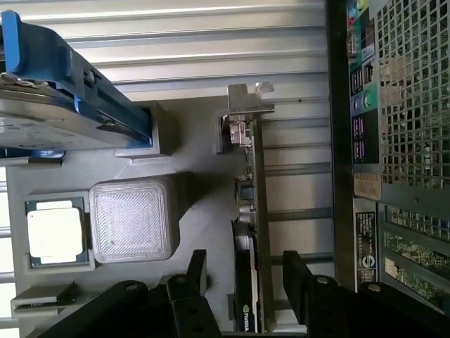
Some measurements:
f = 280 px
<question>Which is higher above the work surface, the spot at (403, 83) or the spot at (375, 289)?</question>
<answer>The spot at (375, 289) is higher.</answer>
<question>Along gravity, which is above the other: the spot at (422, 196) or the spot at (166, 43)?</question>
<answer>It's the spot at (422, 196).</answer>
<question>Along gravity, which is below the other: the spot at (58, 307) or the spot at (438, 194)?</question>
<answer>It's the spot at (58, 307).</answer>
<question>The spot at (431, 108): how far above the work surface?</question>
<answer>Its height is 10.2cm.</answer>
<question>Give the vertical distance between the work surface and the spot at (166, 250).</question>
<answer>Its height is 13.8cm.</answer>
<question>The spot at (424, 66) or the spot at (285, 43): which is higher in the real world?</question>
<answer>It's the spot at (424, 66).</answer>
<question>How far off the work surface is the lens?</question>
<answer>The camera is at 23.5cm.</answer>
